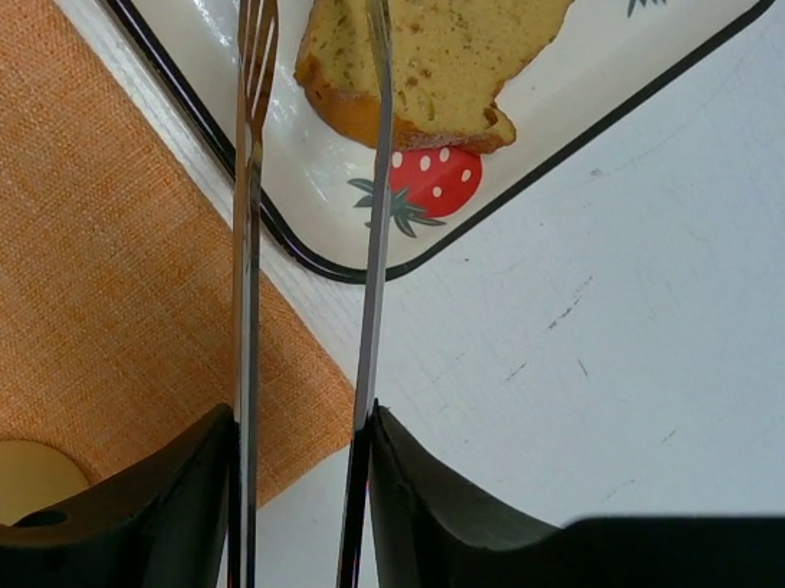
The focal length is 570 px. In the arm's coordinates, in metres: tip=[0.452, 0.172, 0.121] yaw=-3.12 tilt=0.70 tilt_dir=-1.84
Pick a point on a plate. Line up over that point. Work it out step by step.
Plate: at (617, 51)
Spot straight below the gripper: (261, 349)
Offset right in the picture ≈ 0.159 m
Offset up in the picture ≈ 0.126 m
Picture right, in the arm's axes = (cos(yaw), sin(yaw)) = (cos(-3.12), sin(-3.12)) = (-1.000, -0.022)
Picture up, in the arm's axes = (-sin(yaw), cos(yaw)) = (0.022, -1.000)
Move = offset right × picture right + offset up × picture up = 0.159 × (-1.000, -0.022) + 0.126 × (0.022, -1.000) = (-0.156, -0.129) m
New position = tip + move = (0.452, 0.172) + (-0.156, -0.129) = (0.296, 0.043) m
Length of the move = √((-0.156)² + (-0.129)²) = 0.202 m
Already lined up (within 0.02 m)? 0.202 ≥ 0.02, so no
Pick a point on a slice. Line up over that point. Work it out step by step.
Slice: at (457, 49)
Spot straight below the gripper: (261, 349)
Offset right in the picture ≈ 0.073 m
Offset up in the picture ≈ 0.114 m
Picture right, in the arm's axes = (cos(yaw), sin(yaw)) = (cos(-3.12), sin(-3.12)) = (-1.000, -0.022)
Picture up, in the arm's axes = (-sin(yaw), cos(yaw)) = (0.022, -1.000)
Move = offset right × picture right + offset up × picture up = 0.073 × (-1.000, -0.022) + 0.114 × (0.022, -1.000) = (-0.070, -0.116) m
New position = tip + move = (0.452, 0.172) + (-0.070, -0.116) = (0.382, 0.056) m
Length of the move = √((-0.070)² + (-0.116)²) = 0.135 m
Already lined up (within 0.02 m)? 0.135 ≥ 0.02, so no
